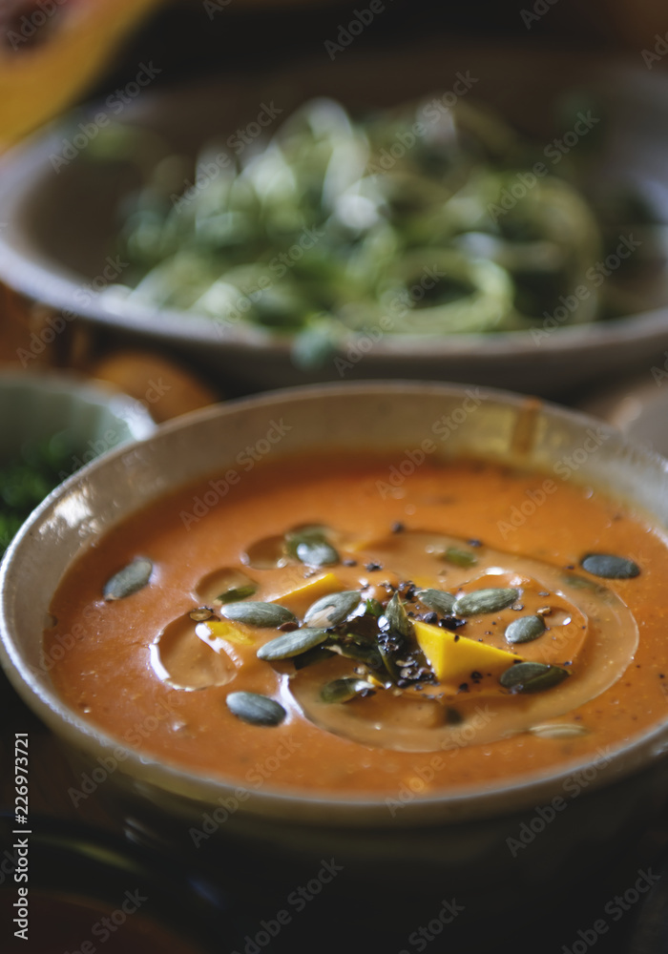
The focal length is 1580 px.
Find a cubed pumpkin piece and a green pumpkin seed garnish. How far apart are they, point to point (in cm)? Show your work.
Cubed pumpkin piece: pixel (459, 654), depth ≈ 26.7 cm
Green pumpkin seed garnish: pixel (291, 644), depth ≈ 27.3 cm
Offset across the image ≈ 2.9 cm
Depth offset = 27.3 - 26.7 = 0.6 cm
Straight-line distance = √(offset across the image² + depth offset²) = √(2.9² + 0.6²) = 3.0 cm
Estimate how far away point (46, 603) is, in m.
0.29
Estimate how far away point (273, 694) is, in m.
0.27
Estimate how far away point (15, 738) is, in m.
0.32
